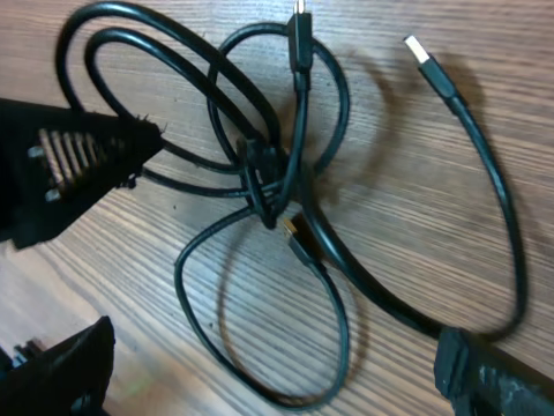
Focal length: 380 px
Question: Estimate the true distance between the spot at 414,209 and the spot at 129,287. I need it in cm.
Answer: Close to 25.2 cm.

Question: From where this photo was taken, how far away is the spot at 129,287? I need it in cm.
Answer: About 32.8 cm from the camera.

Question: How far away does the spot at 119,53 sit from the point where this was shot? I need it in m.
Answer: The spot at 119,53 sits about 0.295 m away.

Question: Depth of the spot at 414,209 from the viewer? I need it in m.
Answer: About 0.187 m.

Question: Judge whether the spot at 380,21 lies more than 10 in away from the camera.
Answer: No

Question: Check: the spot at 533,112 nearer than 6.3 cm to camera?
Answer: No

